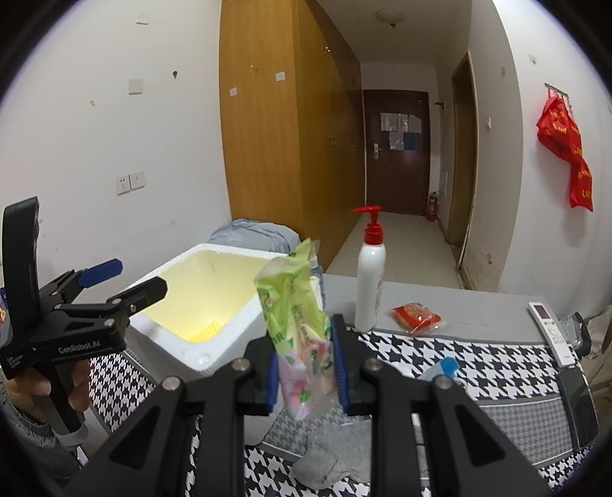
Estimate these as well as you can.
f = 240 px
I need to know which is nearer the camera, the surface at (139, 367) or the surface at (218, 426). the surface at (218, 426)
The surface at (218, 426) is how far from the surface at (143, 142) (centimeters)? 134 centimeters
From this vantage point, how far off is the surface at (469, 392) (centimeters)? 22 centimeters
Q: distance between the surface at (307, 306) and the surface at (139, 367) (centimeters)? 38 centimeters
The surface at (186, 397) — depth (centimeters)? 6 centimeters
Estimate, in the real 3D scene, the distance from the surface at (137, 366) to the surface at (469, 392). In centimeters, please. 52 centimeters
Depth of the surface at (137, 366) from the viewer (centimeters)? 29 centimeters
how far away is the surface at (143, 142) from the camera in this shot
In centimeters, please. 88 centimeters
